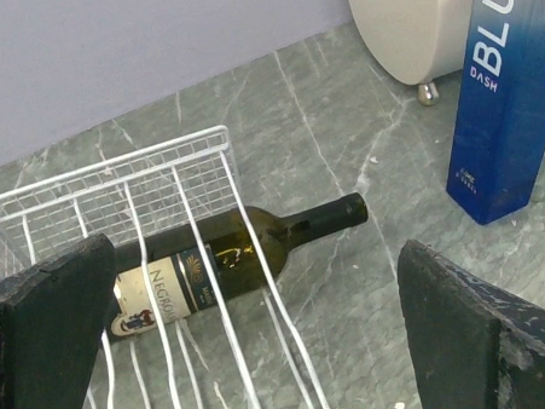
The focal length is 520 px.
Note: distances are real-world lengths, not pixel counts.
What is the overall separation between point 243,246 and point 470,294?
339mm

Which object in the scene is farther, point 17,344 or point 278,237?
point 278,237

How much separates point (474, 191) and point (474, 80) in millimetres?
116

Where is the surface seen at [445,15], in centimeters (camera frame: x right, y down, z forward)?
(16.6, -18.2, 49.2)

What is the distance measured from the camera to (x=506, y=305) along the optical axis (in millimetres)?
96

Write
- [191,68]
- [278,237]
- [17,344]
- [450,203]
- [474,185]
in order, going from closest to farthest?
[17,344] → [278,237] → [474,185] → [450,203] → [191,68]

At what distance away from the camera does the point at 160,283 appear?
0.416 meters

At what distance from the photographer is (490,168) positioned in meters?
0.451

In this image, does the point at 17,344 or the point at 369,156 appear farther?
the point at 369,156

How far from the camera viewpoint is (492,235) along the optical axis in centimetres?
49.6

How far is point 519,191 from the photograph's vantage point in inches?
19.07

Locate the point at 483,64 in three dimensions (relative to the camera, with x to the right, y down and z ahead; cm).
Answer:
(16.5, -10.9, 40.1)

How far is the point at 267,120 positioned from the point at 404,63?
175mm

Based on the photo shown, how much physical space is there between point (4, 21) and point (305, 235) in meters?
0.394

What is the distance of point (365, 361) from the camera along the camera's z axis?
1.419 ft

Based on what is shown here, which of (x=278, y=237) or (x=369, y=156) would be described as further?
(x=369, y=156)

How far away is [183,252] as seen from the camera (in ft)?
1.391

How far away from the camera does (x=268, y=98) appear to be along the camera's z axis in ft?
2.180

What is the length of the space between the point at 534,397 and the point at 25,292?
88 mm

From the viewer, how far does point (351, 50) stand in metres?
0.715

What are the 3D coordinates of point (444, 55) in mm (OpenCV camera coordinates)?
(179, -156, 536)

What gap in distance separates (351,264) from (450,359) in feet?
1.283

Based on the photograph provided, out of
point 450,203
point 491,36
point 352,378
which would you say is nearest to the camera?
point 491,36
